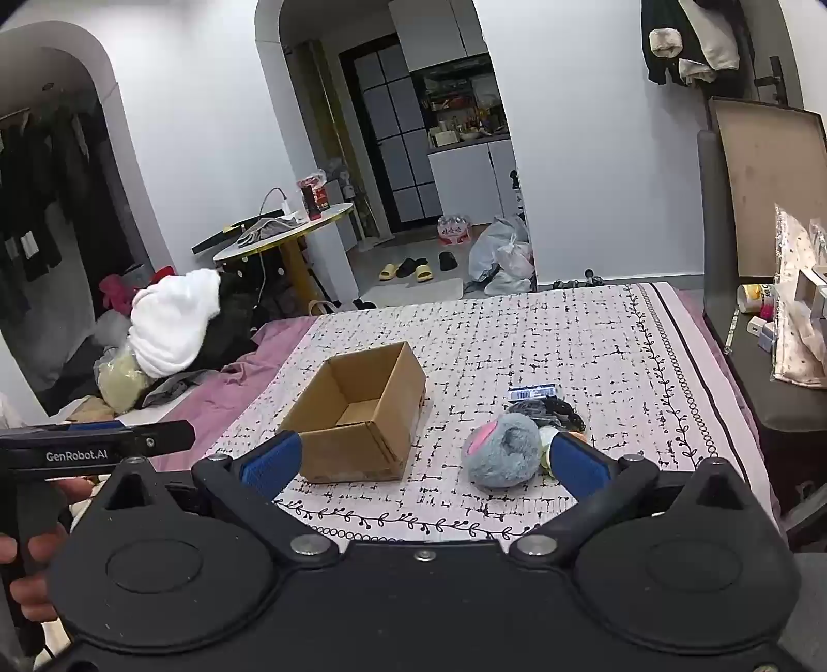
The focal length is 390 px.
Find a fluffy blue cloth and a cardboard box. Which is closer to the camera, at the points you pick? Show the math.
Fluffy blue cloth: at (506, 458), depth ≈ 40.7 cm
Cardboard box: at (357, 411), depth ≈ 63.7 cm
Compare the depths: 40.7 < 63.7
Closer to the camera: fluffy blue cloth
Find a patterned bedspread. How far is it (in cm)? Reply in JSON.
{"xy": [627, 355], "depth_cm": 58.5}
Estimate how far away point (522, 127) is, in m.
1.43
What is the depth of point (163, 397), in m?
0.91
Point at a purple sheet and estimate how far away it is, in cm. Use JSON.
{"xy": [219, 400], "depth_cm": 82.0}
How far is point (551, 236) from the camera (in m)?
1.66
